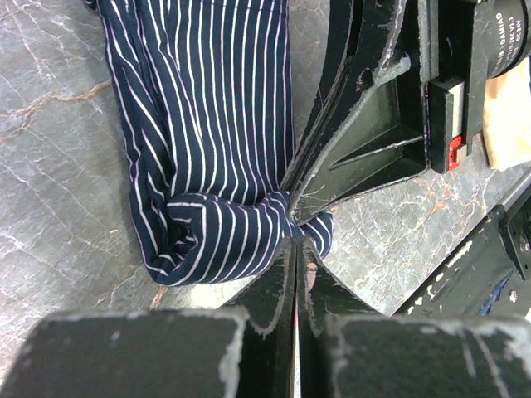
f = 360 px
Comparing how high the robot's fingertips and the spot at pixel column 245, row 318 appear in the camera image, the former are higher.
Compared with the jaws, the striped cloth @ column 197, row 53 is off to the left.
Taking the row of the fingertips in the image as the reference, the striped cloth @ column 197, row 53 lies above it.
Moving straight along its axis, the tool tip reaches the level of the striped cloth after 99 mm.
